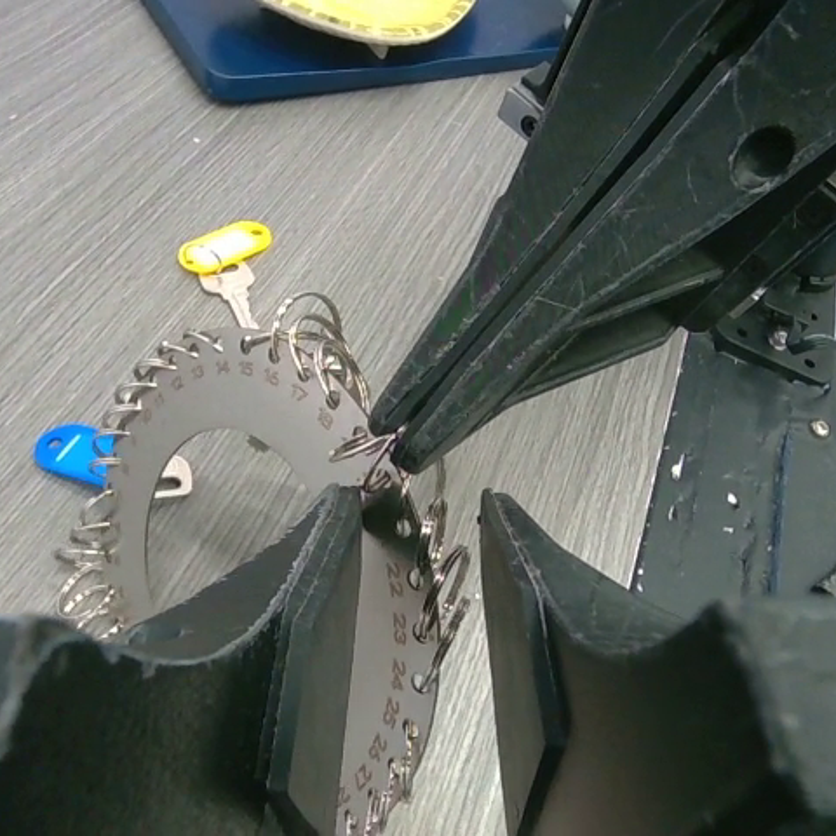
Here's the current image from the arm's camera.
<question>Suppose a calibration error shifted a marker from the yellow tag at (242, 239) to the blue tag at (63, 448). In which direction is the shift, left or right?
A) left B) right</question>
<answer>A) left</answer>
<question>Hit the blue tag at (63, 448) sideways toward the nearest side edge of the frame. Which way is that, left or right?
A) left B) right</question>
<answer>A) left</answer>
<question>Pushed sideways the long way to the frame's border, which border does the yellow tag at (242, 239) hit, left or right?
A) left B) right</question>
<answer>B) right</answer>
